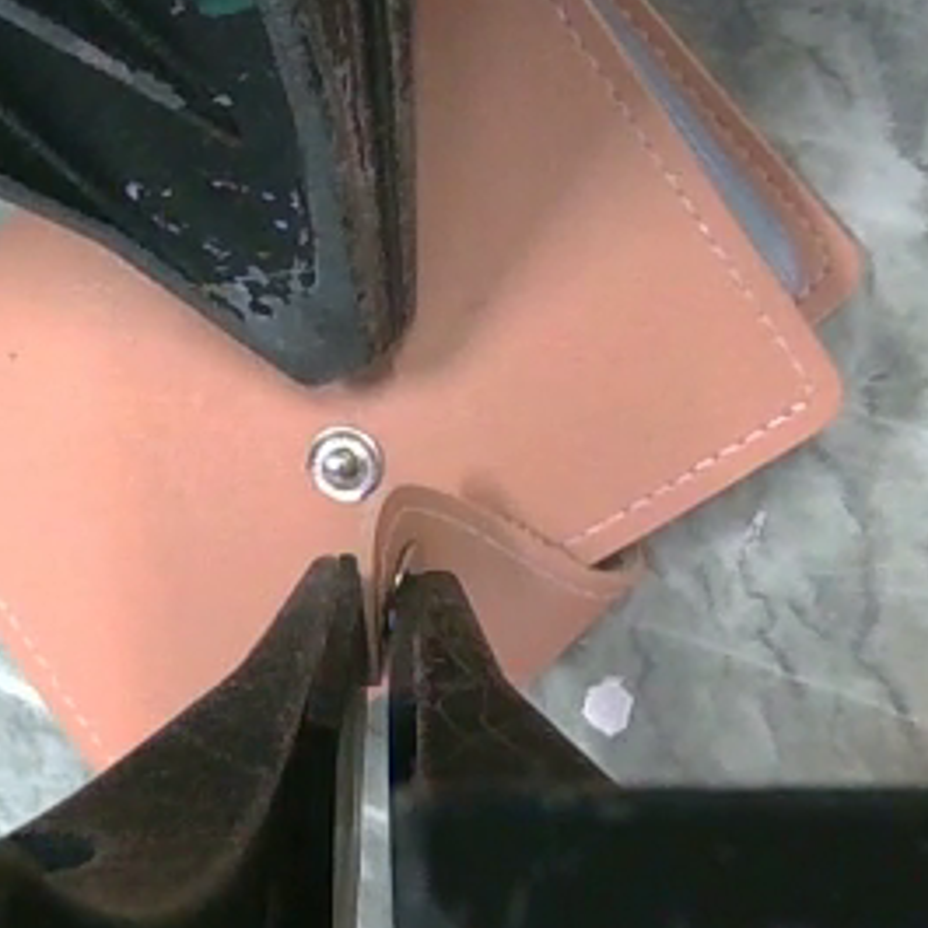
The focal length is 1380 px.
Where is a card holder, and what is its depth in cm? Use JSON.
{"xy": [117, 478], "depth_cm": 16.5}
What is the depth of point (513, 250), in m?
0.149
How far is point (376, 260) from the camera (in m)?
0.133
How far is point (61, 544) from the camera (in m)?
0.168
